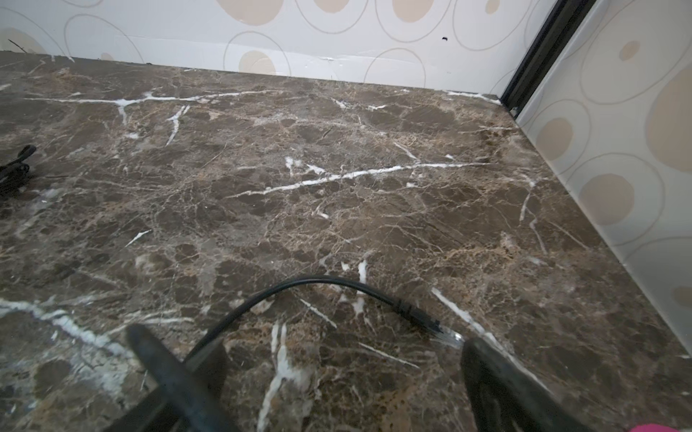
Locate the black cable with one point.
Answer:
(262, 299)

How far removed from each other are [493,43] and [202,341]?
49.3 centimetres

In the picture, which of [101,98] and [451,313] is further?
[101,98]

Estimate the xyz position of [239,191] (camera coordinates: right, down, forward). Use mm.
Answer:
(-97, -19, 219)

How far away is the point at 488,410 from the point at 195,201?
0.754ft

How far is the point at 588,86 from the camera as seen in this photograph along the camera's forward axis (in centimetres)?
31.3

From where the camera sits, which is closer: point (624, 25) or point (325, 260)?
point (325, 260)

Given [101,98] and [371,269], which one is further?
[101,98]

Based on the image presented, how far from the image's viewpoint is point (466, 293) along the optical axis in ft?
0.59

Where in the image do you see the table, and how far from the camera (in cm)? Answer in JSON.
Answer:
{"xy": [337, 209], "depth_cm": 21.8}

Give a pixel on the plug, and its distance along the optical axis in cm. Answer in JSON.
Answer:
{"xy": [431, 325], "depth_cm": 16.5}

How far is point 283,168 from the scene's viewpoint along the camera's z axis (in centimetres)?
24.2

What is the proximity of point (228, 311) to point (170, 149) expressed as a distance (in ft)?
0.58

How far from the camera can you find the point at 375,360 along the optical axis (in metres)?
0.15

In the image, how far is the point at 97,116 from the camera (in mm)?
262

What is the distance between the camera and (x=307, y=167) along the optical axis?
24.5 cm

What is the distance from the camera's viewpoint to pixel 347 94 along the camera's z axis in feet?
1.11

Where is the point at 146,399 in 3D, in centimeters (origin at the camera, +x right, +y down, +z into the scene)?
(-5.4, 4.7, 6.5)

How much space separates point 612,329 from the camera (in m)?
0.18

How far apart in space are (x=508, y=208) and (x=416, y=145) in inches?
4.45
